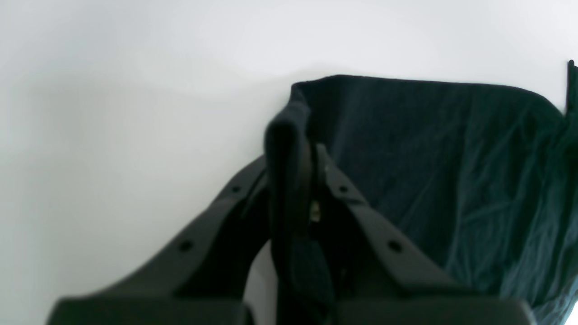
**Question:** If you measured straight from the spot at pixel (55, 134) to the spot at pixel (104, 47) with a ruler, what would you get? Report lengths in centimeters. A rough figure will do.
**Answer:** Best guess: 4 centimeters.

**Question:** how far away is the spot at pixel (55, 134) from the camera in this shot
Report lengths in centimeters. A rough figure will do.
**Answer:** The depth is 9 centimeters.

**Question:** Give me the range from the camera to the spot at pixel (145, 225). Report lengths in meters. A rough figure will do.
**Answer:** About 0.10 meters from the camera.

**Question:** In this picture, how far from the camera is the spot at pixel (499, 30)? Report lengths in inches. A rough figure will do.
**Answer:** The depth is 8 inches.

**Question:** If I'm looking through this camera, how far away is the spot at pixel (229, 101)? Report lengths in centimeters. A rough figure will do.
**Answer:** Roughly 11 centimeters.

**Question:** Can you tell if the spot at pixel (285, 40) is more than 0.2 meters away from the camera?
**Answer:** no

